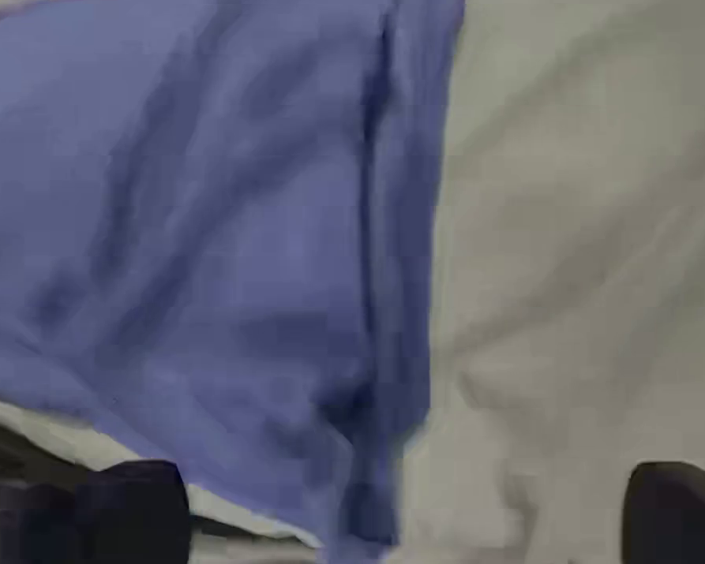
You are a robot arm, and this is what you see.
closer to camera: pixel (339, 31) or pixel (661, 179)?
pixel (661, 179)
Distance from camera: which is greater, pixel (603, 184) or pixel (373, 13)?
pixel (373, 13)
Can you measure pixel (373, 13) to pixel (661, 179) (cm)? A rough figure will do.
21
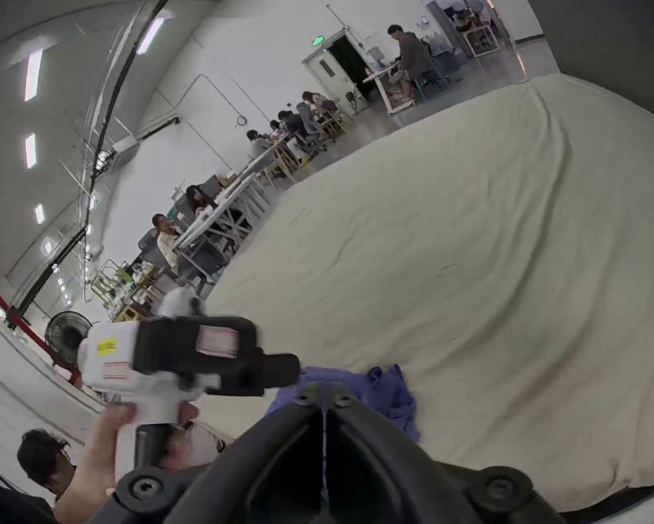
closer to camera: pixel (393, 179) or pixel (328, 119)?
pixel (393, 179)
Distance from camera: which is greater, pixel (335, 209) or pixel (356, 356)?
pixel (335, 209)
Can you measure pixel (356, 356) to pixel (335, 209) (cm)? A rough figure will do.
64
